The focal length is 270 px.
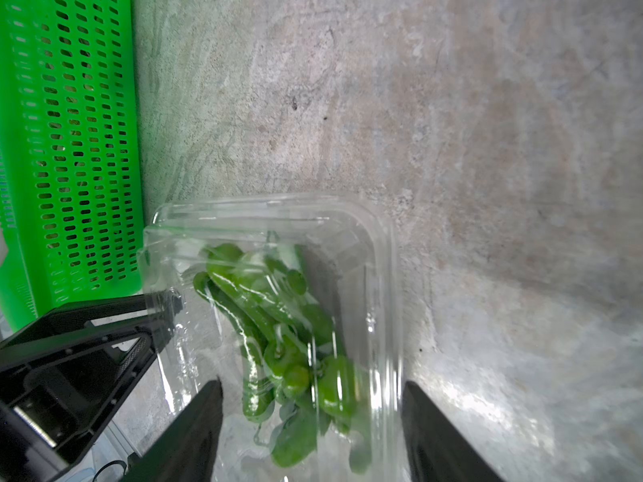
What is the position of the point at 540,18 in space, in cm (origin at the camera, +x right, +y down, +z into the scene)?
(8.1, -7.7, 10.2)

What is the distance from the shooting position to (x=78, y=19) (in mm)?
196

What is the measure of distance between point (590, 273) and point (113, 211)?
322 millimetres

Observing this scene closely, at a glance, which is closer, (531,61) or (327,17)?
(531,61)

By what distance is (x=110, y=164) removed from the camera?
0.770 feet

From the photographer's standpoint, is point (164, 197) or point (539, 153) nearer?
point (539, 153)

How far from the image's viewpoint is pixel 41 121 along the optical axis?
0.598 ft

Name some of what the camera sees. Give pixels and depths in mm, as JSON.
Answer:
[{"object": "bright green perforated basket", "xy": [51, 125], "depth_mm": 191}]

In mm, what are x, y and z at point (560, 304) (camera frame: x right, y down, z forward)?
(97, 24, 112)

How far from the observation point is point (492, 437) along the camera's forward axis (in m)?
0.134

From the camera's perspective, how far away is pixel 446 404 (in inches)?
5.65

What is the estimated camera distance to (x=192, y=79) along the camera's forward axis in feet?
0.681

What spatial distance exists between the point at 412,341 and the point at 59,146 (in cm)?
27.3

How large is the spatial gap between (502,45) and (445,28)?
24mm

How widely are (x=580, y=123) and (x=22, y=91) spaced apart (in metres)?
0.300

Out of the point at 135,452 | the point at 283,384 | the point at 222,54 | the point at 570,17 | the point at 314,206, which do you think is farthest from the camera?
the point at 135,452

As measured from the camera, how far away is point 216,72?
193 millimetres

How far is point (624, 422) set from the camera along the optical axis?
4.23 inches
